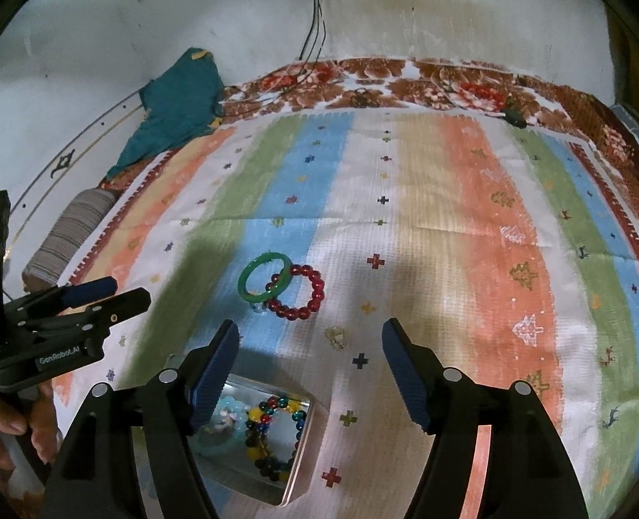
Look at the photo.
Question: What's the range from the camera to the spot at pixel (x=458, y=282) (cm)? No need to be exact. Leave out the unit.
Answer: 26

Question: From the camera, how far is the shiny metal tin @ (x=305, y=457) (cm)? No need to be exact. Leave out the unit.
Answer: 17

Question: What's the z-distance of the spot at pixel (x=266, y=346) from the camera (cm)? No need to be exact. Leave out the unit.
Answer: 26

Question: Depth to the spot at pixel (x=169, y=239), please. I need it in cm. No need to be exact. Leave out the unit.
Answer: 40

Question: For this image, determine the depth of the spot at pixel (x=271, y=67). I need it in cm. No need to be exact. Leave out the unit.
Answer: 79

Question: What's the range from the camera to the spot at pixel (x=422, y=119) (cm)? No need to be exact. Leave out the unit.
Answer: 50

